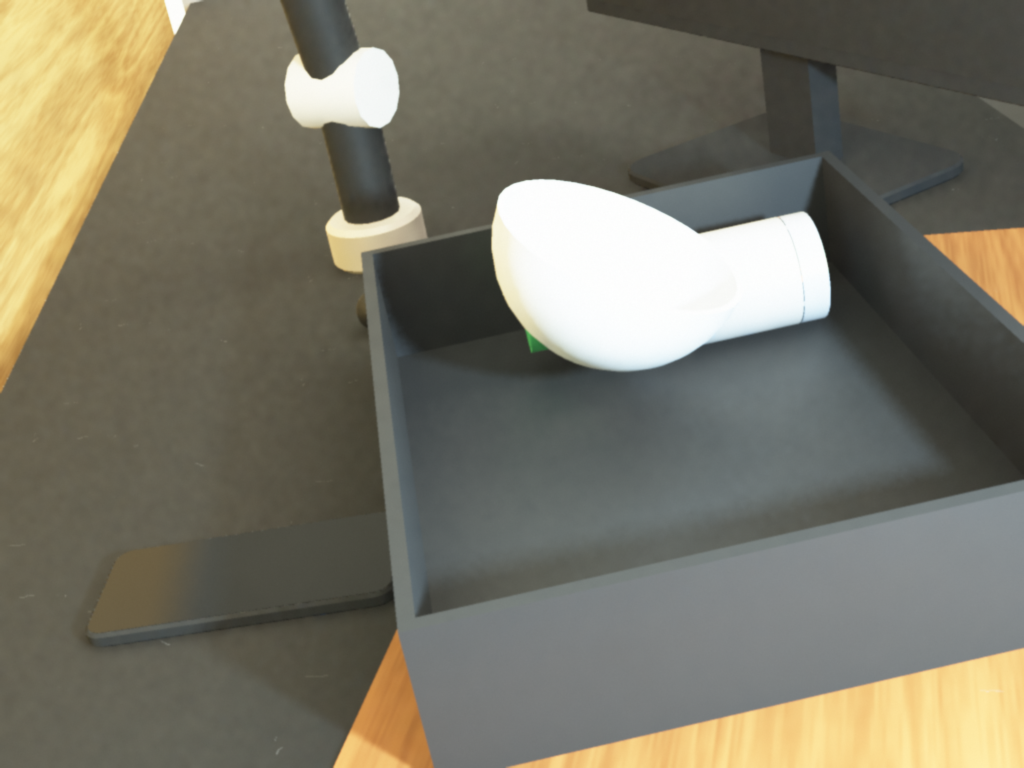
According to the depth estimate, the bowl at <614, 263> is 32.3 inches from the camera.
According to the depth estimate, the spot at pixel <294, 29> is 39.2 inches from the camera.
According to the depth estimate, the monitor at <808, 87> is 41.0 inches from the camera.
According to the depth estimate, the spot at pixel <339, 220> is 42.4 inches from the camera.
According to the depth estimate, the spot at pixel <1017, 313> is 32.7 inches from the camera.
